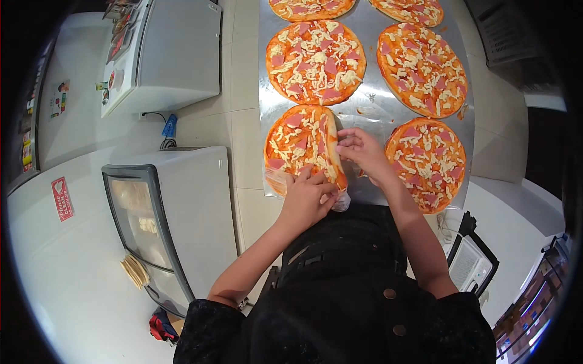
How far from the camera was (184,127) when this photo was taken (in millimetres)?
1430

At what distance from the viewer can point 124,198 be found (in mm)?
813

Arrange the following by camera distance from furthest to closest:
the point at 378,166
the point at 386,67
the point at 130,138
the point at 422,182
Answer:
the point at 130,138 → the point at 422,182 → the point at 386,67 → the point at 378,166

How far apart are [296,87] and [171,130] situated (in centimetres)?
160.9

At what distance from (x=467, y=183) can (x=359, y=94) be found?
387 mm

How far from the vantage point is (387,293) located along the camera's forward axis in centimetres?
15.1

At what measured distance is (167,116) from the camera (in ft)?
4.555

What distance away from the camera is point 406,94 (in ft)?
1.059

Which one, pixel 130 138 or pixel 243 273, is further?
pixel 130 138

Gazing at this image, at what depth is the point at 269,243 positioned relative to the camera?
30.8 centimetres

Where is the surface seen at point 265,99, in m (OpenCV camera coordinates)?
(-0.071, -0.240, 0.435)

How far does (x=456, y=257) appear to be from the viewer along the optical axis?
0.727m

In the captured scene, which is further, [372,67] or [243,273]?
[372,67]

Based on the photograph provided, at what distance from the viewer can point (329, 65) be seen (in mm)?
356

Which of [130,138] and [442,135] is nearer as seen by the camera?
[442,135]

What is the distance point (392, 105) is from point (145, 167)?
40.99 inches

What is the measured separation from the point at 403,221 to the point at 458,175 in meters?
0.261

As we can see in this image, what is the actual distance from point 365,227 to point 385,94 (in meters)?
0.315

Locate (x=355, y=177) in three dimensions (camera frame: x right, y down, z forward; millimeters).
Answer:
(152, -38, 440)

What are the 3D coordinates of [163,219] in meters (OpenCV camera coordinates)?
(-0.671, 0.137, 0.784)

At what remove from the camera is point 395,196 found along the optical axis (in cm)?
27.6

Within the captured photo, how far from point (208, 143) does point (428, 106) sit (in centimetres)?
153.3

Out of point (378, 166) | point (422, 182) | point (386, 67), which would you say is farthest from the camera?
point (422, 182)
